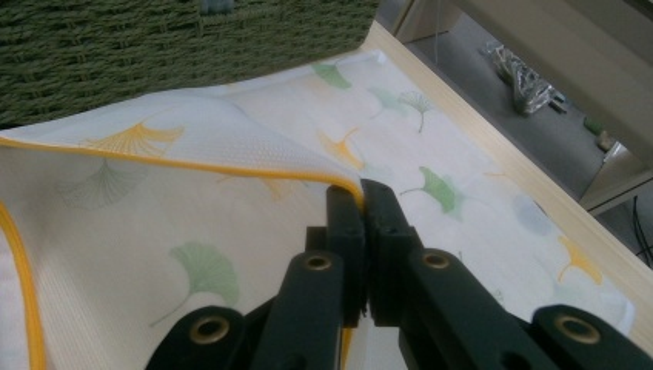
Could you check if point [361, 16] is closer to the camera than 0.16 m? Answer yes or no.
No.
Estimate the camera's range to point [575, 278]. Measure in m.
Roughly 0.327 m.
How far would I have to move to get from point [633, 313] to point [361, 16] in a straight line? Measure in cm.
Roughly 41.5 cm.
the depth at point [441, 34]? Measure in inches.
Roughly 78.8 in.
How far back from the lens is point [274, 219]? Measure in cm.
Roughly 26.2 cm.
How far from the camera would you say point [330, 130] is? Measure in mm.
Roughly 335 mm.
